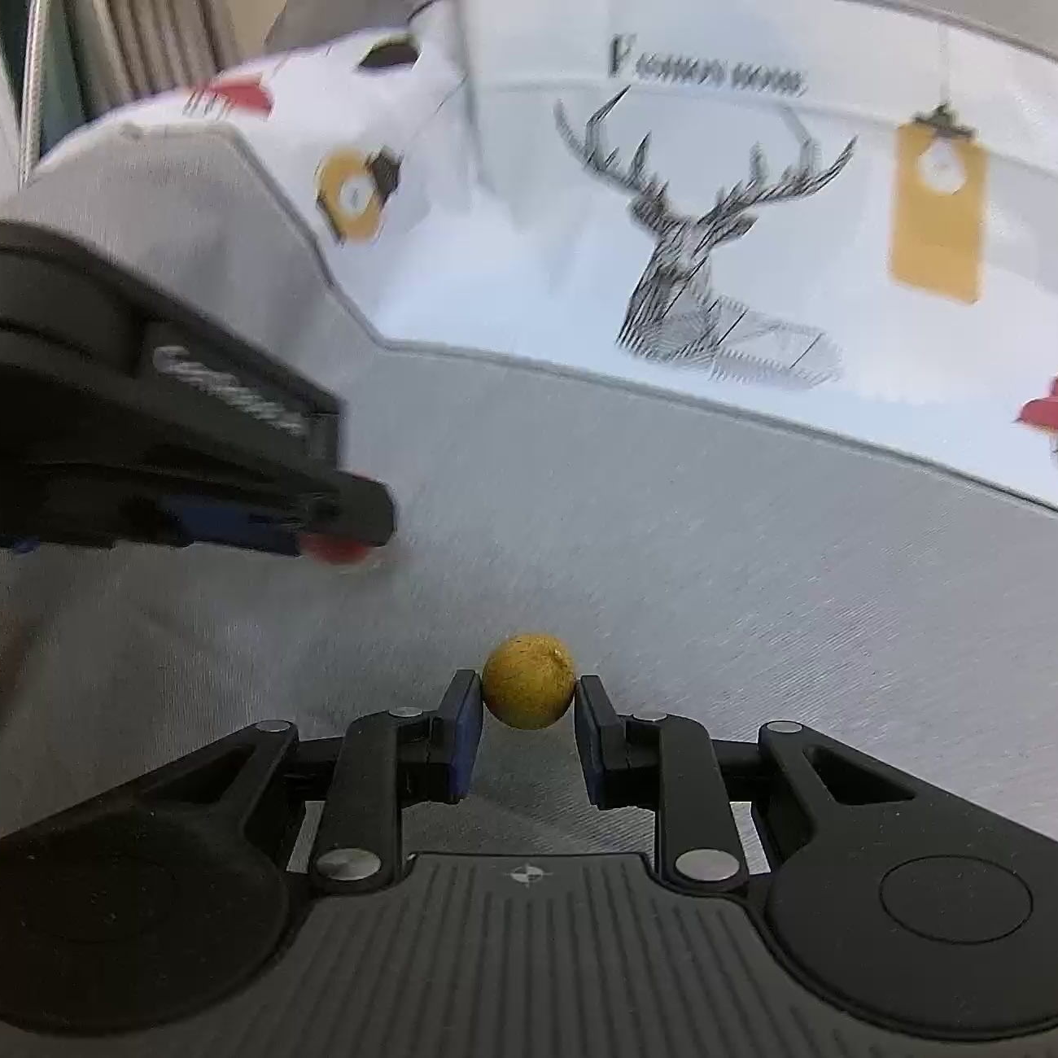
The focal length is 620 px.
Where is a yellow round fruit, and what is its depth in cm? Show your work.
Location: (527, 681)
Opposite edges: (528, 634), (528, 729)
Size in the image = 729 - 634 = 95 px
Physical size ≈ 2.2 cm
Depth = focal length · physical size / size in the image = 620 · 2.2 / 95 = 14.4 cm
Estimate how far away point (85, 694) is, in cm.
20.0
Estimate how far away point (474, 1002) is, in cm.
3.8
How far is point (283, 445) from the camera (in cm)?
10.4
